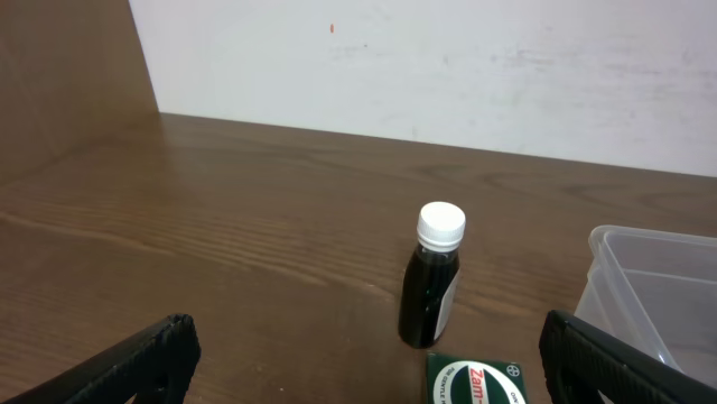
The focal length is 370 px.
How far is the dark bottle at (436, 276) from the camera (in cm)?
25.2
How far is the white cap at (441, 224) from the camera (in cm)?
24.2
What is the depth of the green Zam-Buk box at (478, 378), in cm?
23.6
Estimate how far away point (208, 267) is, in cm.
34.5
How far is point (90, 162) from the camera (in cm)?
52.1
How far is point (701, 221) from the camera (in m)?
0.433
